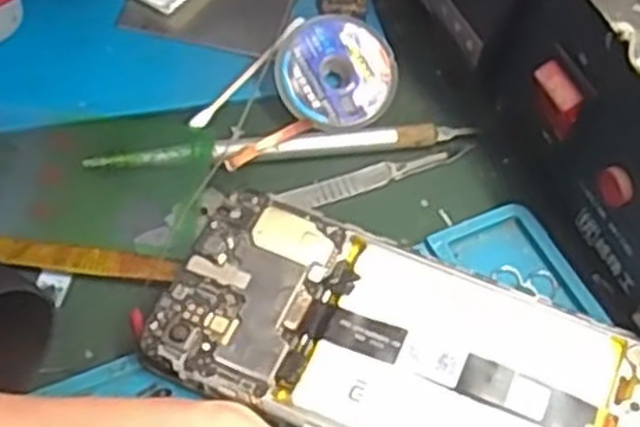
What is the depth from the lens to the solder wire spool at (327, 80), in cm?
34.3
